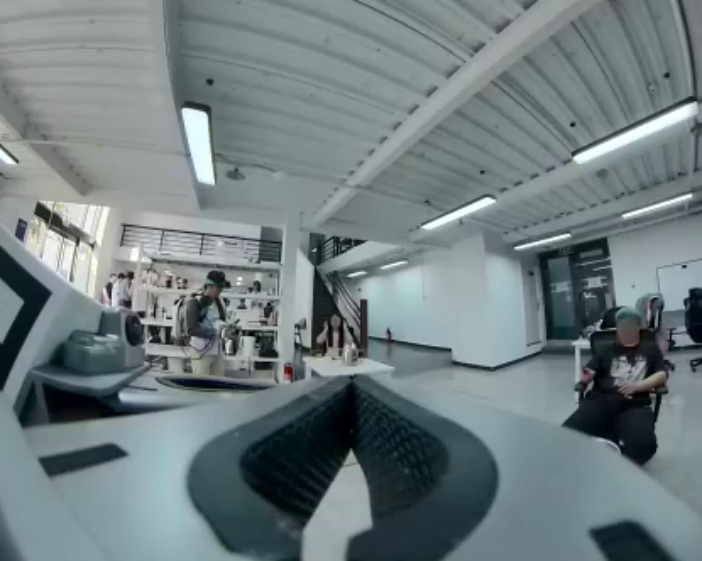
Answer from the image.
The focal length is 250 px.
- greater camera distance (point (x=454, y=78), point (x=198, y=200)): Point (x=198, y=200)
- estimated depth of point (x=163, y=208): 3.31 meters
- viewer distance to point (x=430, y=78): 1.48 meters
- point (x=269, y=93) depth (from camera): 1.65 meters
